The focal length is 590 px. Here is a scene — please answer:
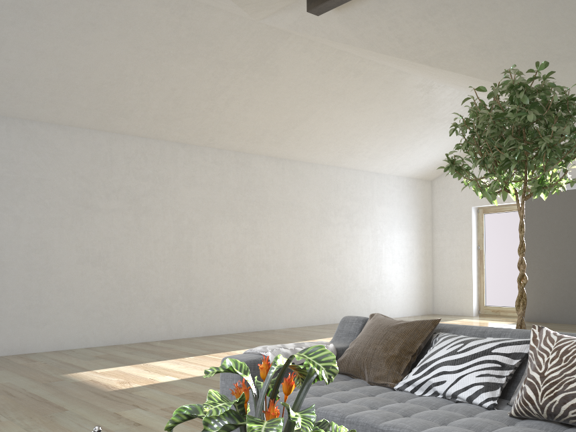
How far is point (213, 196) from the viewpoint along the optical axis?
29.5 ft

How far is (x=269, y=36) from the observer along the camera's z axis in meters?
7.03

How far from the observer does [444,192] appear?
11.9 metres

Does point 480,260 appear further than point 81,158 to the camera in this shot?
Yes

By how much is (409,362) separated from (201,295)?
625cm

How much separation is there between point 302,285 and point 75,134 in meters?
4.14

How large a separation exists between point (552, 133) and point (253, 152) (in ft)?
22.9

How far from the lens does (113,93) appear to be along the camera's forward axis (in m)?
7.39

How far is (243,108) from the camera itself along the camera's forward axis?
825 centimetres

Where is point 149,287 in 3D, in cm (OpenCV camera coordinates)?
(-187, 98, 825)

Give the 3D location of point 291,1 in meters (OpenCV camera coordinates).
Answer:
(0.05, -2.15, 6.16)

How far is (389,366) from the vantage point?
9.00 ft

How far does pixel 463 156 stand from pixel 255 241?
15.4 ft

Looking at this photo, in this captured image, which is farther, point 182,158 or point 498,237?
point 498,237

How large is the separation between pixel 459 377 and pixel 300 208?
7667 mm

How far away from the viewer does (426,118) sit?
9.65 meters

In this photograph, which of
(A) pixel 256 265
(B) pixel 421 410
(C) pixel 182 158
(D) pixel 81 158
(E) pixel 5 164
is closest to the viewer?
(B) pixel 421 410

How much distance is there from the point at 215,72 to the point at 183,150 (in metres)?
1.66

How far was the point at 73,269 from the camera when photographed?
25.2 ft

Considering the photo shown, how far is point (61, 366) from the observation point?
6239mm

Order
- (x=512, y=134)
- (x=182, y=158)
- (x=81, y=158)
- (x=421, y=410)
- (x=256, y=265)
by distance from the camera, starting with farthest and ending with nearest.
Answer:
(x=256, y=265) > (x=182, y=158) > (x=81, y=158) > (x=512, y=134) > (x=421, y=410)

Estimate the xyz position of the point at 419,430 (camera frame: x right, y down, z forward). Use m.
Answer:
(0.45, 0.75, 1.98)

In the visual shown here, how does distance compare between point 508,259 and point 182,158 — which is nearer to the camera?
point 182,158
